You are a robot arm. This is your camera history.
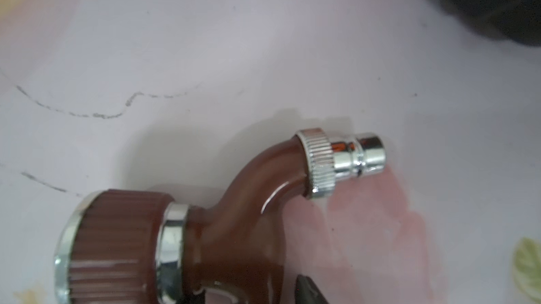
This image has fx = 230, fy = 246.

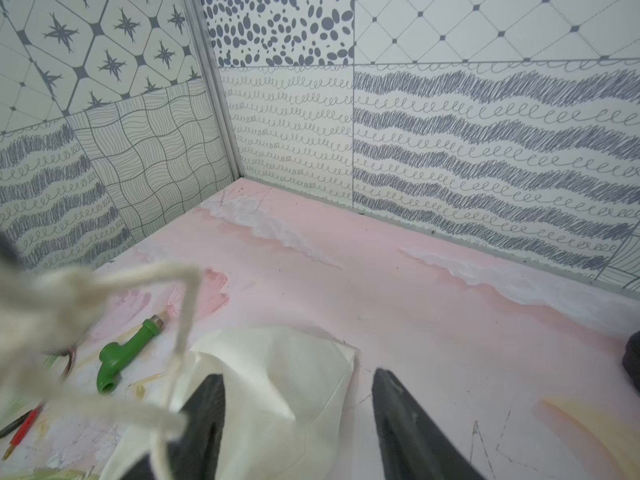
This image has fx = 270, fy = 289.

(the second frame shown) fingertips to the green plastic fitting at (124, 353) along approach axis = 8 inches
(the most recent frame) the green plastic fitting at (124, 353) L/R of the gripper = Left
